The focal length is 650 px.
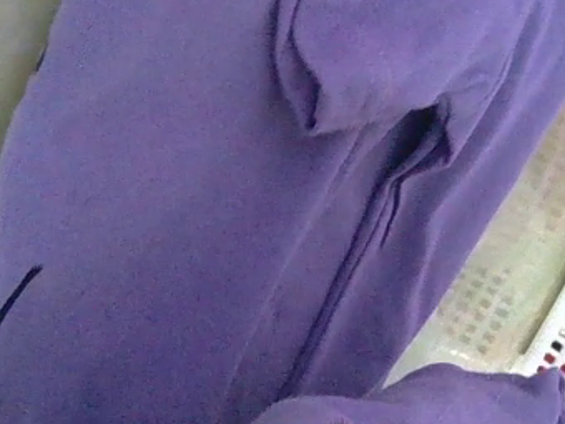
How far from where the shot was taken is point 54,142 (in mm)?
132

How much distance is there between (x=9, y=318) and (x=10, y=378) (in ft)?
0.056

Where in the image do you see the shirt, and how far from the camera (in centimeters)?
(188, 163), 16.0 centimeters

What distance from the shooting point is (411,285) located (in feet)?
0.847

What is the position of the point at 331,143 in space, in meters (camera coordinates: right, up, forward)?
(0.014, 0.019, 0.185)

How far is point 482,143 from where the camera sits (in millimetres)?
231

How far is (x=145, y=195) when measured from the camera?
155mm

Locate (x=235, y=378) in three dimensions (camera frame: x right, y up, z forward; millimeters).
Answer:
(-15, -54, 211)

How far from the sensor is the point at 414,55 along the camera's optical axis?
170mm

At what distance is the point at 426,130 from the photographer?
212mm

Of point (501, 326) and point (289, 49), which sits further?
point (501, 326)

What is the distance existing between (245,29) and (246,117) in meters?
0.023

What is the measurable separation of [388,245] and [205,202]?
0.099m

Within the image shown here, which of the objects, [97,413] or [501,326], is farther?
[501,326]

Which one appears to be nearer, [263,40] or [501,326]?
[263,40]

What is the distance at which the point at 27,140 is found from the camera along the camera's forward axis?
0.420 ft

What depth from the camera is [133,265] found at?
0.528ft

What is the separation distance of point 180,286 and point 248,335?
0.036 metres
